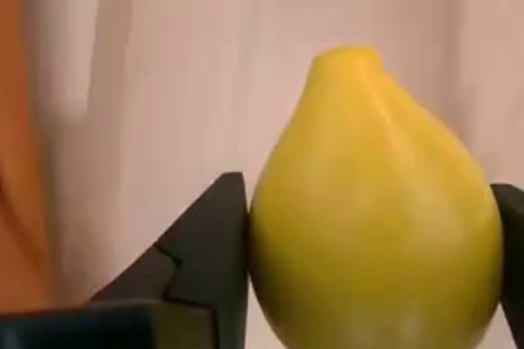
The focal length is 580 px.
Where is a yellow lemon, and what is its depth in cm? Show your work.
Pixel: (372, 218)
Edges: (276, 146), (475, 345)
Apparent size = √((475 − 276)² + (345 − 146)²) = 281 px
Real size ≈ 4.5 cm
Depth = focal length × real size / apparent size = 580 × 4.5 / 281 = 9.3 cm
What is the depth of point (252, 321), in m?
0.201
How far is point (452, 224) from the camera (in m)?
0.088
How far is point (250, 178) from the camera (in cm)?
20.8
